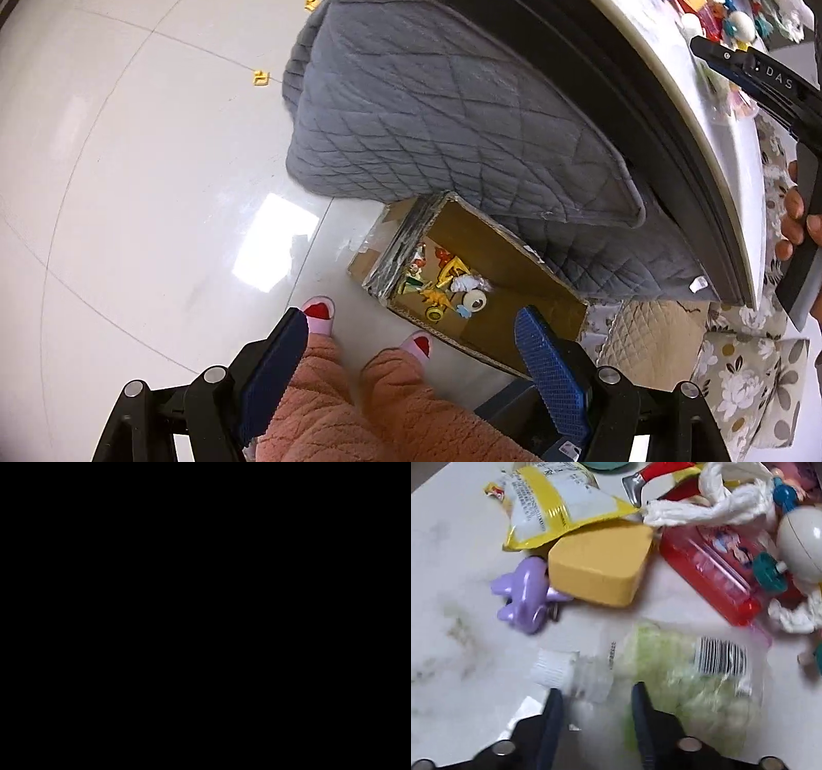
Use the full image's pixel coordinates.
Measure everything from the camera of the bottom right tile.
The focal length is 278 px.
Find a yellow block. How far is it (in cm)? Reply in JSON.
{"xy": [600, 568], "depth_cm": 12.6}
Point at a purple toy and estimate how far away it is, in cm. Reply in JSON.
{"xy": [528, 593], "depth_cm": 13.5}
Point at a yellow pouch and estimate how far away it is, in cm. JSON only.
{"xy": [549, 505], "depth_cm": 13.7}
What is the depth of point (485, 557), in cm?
17.8
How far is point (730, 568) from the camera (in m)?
0.134
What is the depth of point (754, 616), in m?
0.138
